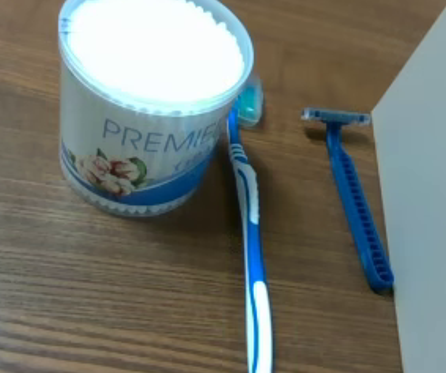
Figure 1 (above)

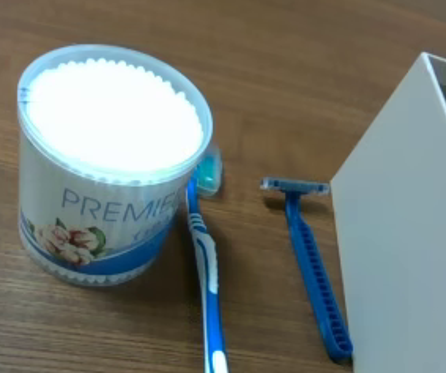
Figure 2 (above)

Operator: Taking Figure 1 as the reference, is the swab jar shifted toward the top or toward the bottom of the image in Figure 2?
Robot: Toward the bottom.
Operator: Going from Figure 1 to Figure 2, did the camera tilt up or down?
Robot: Up.
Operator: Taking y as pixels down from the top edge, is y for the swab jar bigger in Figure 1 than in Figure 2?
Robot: No.
